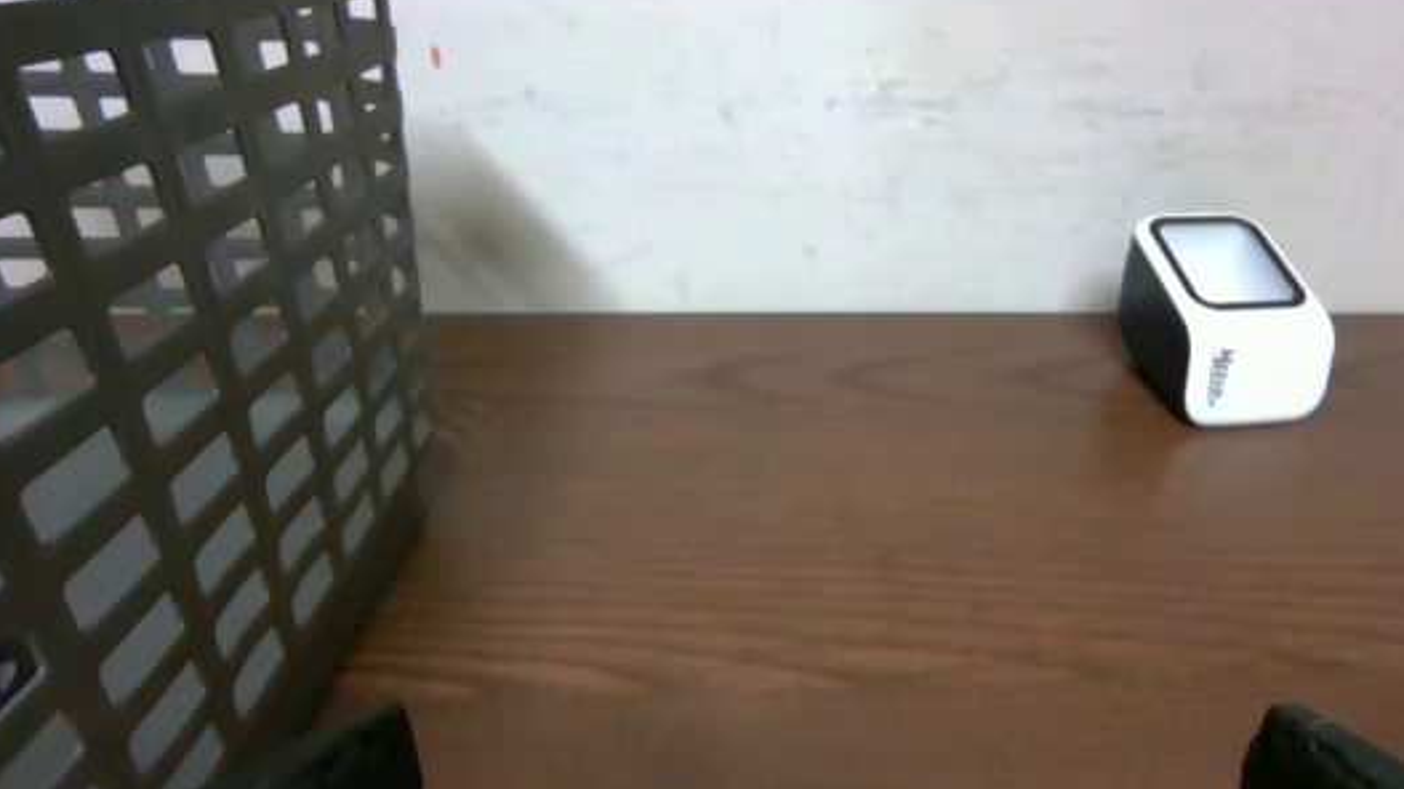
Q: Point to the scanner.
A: column 1226, row 321
